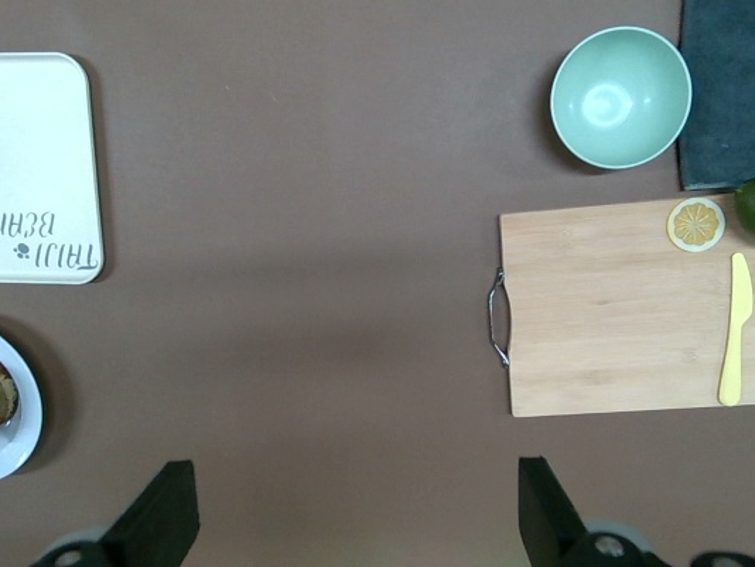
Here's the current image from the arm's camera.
Q: Which object has the greater depth, the pale yellow knife or the plate at <10, 446>?
A: The plate
Q: With the gripper opened to 1 in, will the lemon slice fit between the fingers?
A: No
Q: camera to the lemon slice distance pls
I need it in inches.
A: 22.8 in
